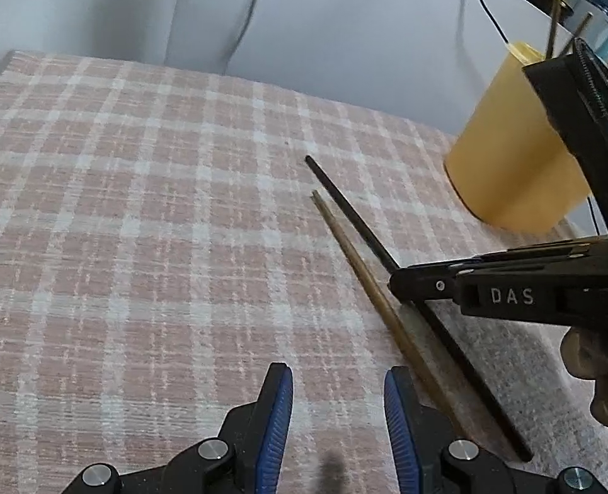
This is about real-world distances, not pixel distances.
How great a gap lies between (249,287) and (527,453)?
17.9 centimetres

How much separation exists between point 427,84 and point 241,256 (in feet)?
1.252

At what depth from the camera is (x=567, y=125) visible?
0.364 ft

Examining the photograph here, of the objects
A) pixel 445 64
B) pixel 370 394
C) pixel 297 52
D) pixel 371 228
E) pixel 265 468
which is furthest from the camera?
pixel 297 52

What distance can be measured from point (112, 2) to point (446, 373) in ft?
1.560

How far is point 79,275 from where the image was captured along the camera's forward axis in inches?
6.48

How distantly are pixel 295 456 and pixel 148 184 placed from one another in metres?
0.166

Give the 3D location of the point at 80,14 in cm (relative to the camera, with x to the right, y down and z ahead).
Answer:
(-23.4, -24.3, 29.9)

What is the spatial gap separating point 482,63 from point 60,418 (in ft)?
1.715

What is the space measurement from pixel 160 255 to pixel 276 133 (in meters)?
0.144

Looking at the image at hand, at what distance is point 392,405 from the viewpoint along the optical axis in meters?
0.102

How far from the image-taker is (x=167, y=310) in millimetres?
170

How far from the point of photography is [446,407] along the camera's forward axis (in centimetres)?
17.9

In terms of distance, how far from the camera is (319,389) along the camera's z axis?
16.9 cm

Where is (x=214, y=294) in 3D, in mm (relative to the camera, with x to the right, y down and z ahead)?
(-43, 22, 184)

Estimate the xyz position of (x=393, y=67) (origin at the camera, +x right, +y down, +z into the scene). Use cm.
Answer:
(11.0, -23.3, 45.3)

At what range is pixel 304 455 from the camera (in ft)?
0.480

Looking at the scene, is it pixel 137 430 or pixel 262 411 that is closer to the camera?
pixel 262 411

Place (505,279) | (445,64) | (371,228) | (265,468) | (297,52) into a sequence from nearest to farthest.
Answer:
(265,468)
(505,279)
(371,228)
(445,64)
(297,52)

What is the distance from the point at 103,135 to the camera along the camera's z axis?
0.227 metres

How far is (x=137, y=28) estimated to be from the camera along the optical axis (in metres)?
0.411

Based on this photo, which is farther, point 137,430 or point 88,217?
point 88,217
